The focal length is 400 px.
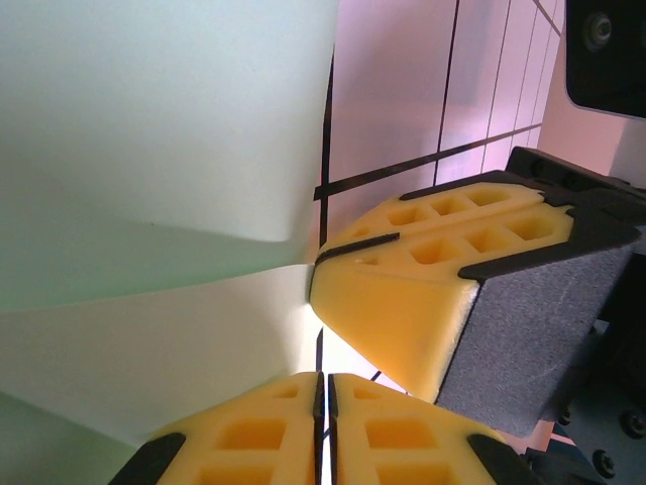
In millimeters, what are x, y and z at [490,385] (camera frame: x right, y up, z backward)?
(41, -34, -95)

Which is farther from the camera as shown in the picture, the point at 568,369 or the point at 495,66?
the point at 495,66

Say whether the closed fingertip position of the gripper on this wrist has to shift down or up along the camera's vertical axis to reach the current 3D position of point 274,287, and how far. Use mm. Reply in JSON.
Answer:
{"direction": "up", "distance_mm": 24}

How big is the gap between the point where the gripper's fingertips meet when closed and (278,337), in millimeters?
20

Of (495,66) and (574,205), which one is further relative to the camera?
(495,66)

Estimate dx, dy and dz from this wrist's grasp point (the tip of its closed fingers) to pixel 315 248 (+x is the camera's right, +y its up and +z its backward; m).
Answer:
(-0.003, 0.033, -0.029)

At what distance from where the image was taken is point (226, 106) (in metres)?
0.081

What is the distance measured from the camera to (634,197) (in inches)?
4.02

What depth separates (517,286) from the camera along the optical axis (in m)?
0.083

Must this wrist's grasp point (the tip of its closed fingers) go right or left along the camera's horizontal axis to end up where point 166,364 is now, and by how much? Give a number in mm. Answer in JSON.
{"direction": "left", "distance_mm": 31}

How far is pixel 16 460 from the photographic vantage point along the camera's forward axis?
62 millimetres

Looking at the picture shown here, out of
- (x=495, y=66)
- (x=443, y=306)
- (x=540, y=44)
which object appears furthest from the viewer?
(x=540, y=44)

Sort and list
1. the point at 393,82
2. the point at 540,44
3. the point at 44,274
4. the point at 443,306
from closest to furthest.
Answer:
the point at 44,274 → the point at 443,306 → the point at 393,82 → the point at 540,44

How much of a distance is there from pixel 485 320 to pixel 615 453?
56mm

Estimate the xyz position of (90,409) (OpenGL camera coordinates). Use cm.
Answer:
(-3.9, -2.8, -6.7)

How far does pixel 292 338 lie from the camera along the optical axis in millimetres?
113

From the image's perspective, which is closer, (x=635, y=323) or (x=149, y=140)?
(x=149, y=140)

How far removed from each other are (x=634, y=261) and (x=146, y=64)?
0.115 meters

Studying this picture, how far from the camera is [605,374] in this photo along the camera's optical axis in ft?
0.348

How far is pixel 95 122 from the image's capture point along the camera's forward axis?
61mm

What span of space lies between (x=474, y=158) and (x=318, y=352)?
18.3 cm

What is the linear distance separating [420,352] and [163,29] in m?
0.082

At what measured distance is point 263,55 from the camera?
87 mm

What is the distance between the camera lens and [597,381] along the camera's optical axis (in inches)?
4.23

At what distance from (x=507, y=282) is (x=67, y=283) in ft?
0.267

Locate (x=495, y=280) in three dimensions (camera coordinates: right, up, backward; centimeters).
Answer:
(3.6, -0.7, -8.2)

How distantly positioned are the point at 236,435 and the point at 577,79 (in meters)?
0.128
